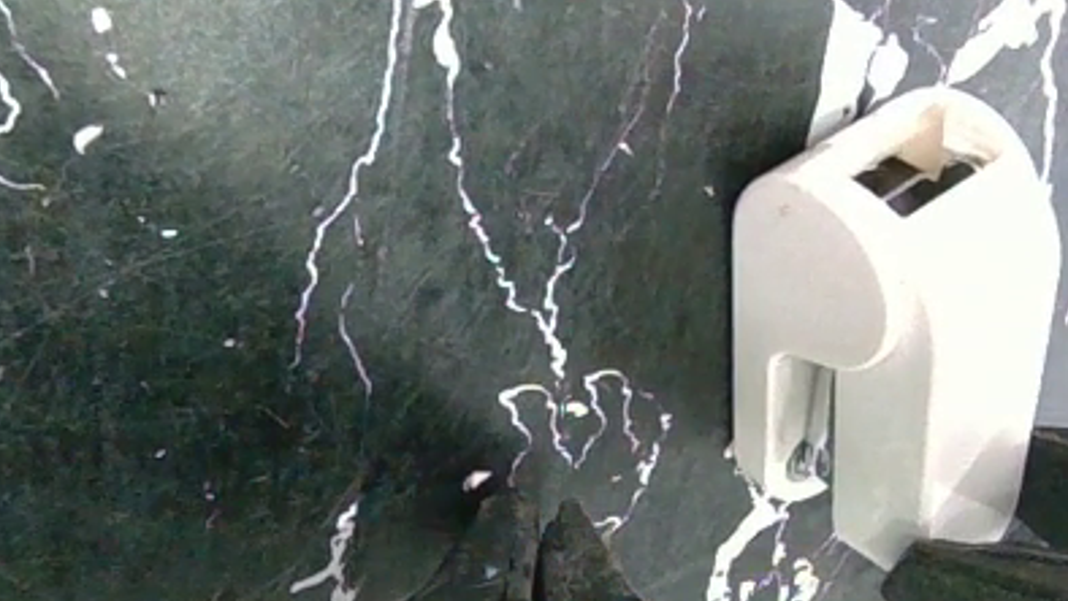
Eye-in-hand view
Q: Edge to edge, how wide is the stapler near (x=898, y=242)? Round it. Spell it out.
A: Four centimetres
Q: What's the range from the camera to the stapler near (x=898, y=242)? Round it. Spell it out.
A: Thirteen centimetres
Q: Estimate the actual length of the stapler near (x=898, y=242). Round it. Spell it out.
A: Six centimetres
